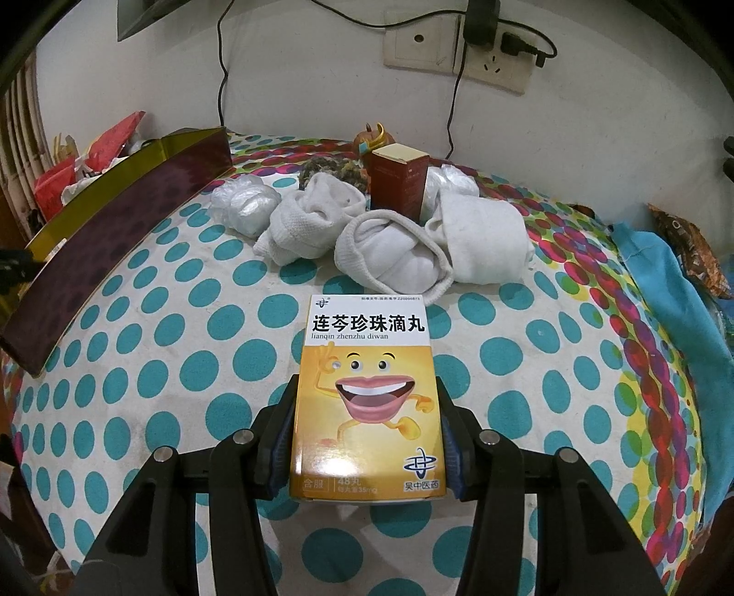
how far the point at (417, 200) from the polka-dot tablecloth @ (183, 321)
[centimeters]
The distance separating the point at (417, 200) and the polka-dot tablecloth @ (183, 321) is roughly 18 cm.

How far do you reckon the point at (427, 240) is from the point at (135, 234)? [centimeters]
Taking depth into account, the point at (427, 240) and the point at (135, 234) are 25 cm apart.

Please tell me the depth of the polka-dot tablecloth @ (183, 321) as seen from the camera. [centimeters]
The polka-dot tablecloth @ (183, 321) has a depth from the camera of 15 cm.

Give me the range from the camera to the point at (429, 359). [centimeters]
The point at (429, 359) sits 11 cm from the camera.

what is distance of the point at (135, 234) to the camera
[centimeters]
Looking through the camera, the point at (135, 234) is about 19 cm away.

